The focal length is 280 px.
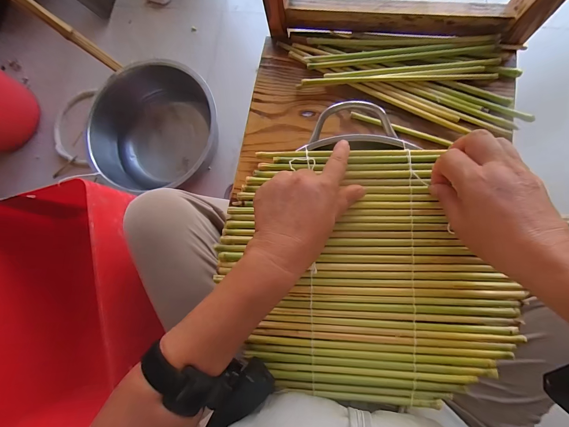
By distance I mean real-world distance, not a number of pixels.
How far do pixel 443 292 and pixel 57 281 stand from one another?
61.9cm

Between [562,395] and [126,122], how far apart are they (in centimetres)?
104.9

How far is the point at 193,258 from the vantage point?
1.198ft

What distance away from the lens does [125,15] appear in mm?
1062

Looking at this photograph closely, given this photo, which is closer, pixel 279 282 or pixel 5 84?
pixel 279 282

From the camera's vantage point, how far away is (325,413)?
0.805ft

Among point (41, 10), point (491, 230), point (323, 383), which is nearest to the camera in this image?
point (491, 230)

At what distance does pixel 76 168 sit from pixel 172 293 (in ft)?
2.70

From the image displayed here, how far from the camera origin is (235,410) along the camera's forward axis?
0.818 feet

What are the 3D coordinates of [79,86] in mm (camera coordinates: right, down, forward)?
(-805, -497, 1103)

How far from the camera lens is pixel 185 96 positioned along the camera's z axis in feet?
2.73

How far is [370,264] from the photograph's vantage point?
303 mm

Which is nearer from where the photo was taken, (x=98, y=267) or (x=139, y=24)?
(x=98, y=267)

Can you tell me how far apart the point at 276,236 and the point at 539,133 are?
105.2 centimetres

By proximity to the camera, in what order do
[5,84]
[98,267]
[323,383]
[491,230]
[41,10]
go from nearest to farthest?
[491,230], [323,383], [98,267], [41,10], [5,84]

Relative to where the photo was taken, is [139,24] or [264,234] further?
[139,24]

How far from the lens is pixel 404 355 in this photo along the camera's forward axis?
28.0 cm

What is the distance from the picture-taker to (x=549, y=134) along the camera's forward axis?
0.85m

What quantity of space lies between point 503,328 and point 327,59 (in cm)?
39.4

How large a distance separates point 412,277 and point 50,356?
58.6cm

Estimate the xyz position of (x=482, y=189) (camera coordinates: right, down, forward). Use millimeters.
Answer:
(156, -19, 221)

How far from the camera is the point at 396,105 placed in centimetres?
39.6

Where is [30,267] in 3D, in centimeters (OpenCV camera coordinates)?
(-42.8, 9.0, 47.4)
